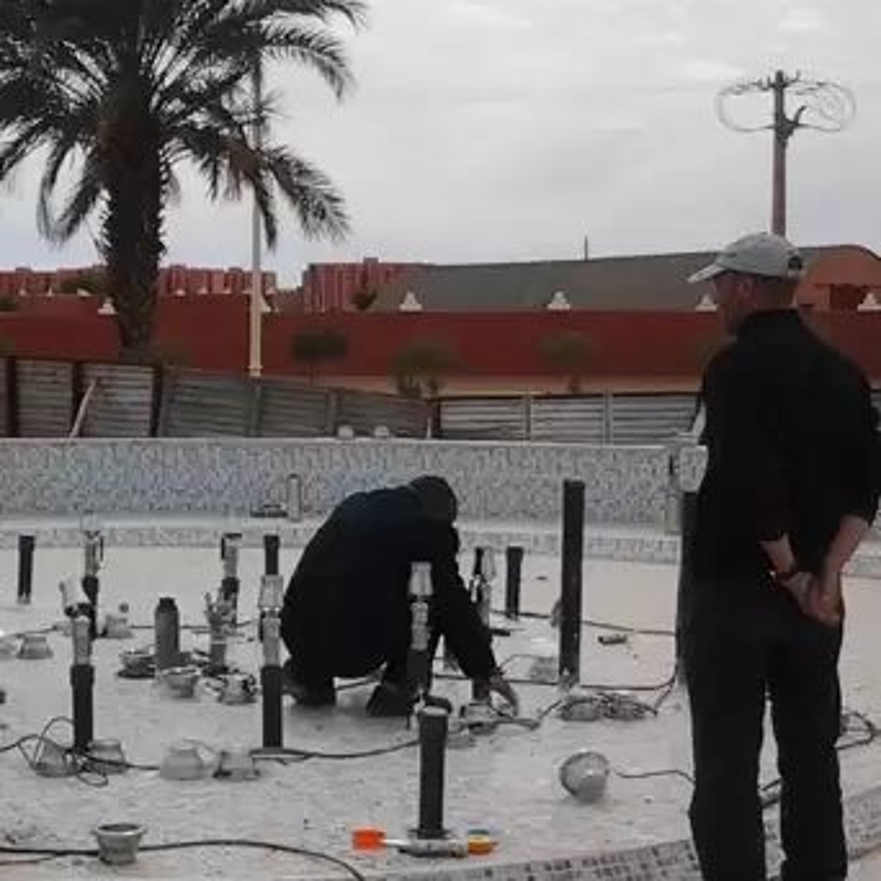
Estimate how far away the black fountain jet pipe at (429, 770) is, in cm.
457.4
